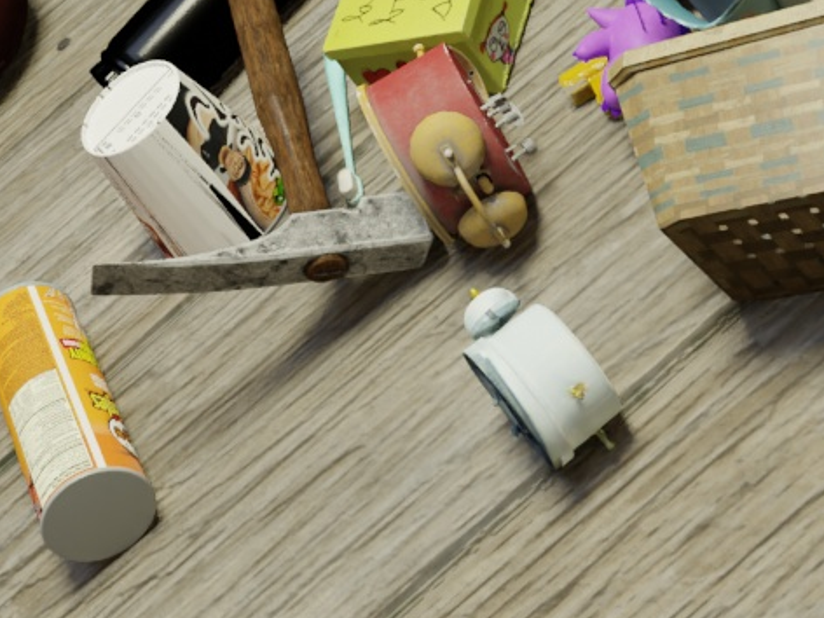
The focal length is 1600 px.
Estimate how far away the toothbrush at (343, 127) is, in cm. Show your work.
Opposite edges: (335, 59), (352, 204)
Physical span across the line of sight ~ 10.8 cm
Span in the image = sqrt((352 - 335)**2 + (204 - 59)**2) = 146 px
Depth = focal length * physical span / span in the image = 1600 * 10.8 / 146 = 118.4 cm
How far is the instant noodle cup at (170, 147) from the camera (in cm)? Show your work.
Opposite edges: (120, 74), (253, 240)
Physical span across the line of sight ~ 15.5 cm
Span in the image = sqrt((253 - 120)**2 + (240 - 74)**2) = 213 px
Depth = focal length * physical span / span in the image = 1600 * 15.5 / 213 = 116.4 cm
